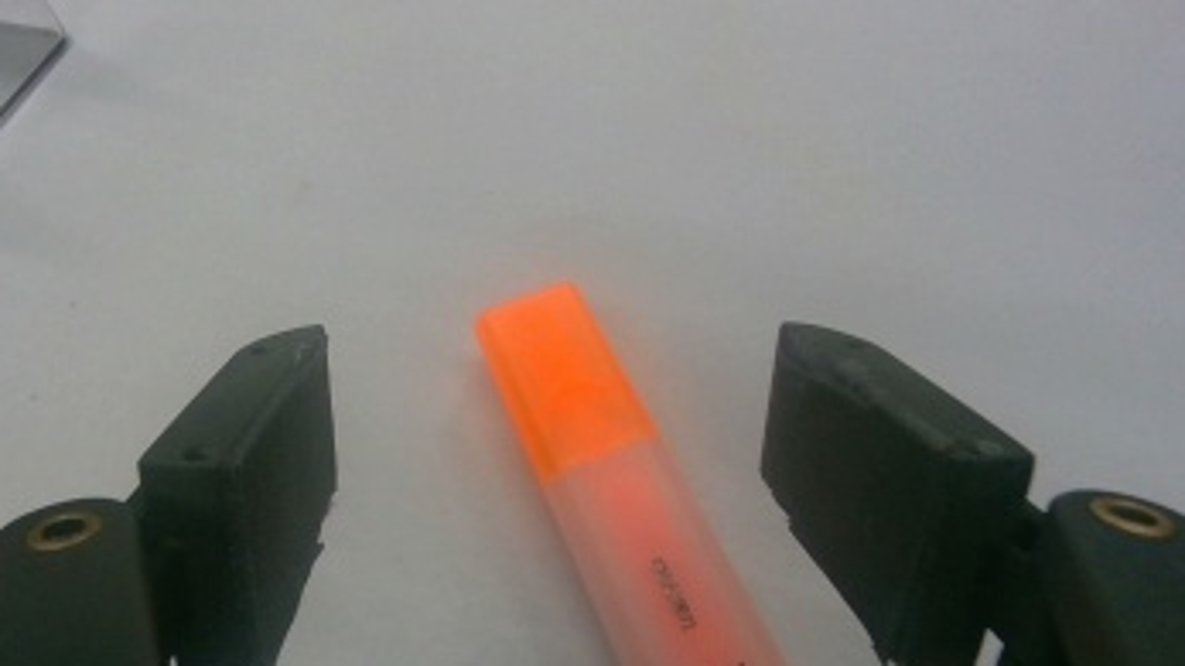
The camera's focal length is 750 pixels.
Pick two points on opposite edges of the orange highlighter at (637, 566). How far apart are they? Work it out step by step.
True size: about 2.3 cm
Edge pixels: (588, 594), (705, 529)
Size in the image = sqrt((705 - 588)^2 + (594 - 529)^2) = 134 px
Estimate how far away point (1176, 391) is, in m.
0.154
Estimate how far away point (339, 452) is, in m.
0.159
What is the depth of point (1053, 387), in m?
0.156
